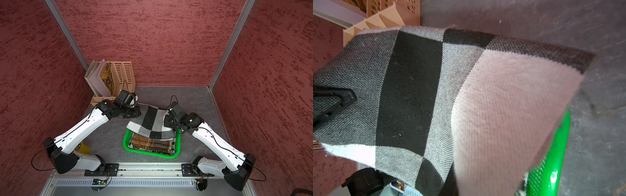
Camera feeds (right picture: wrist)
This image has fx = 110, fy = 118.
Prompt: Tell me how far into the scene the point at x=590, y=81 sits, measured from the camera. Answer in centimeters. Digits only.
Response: 22.8

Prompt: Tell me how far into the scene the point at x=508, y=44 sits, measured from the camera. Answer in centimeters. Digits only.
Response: 8.8

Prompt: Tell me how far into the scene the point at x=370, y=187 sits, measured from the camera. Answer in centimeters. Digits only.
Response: 32.6

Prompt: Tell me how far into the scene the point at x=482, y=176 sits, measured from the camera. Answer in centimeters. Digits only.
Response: 6.5

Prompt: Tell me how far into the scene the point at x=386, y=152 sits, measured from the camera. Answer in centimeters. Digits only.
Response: 18.2

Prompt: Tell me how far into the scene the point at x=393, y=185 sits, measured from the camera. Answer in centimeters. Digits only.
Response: 40.6

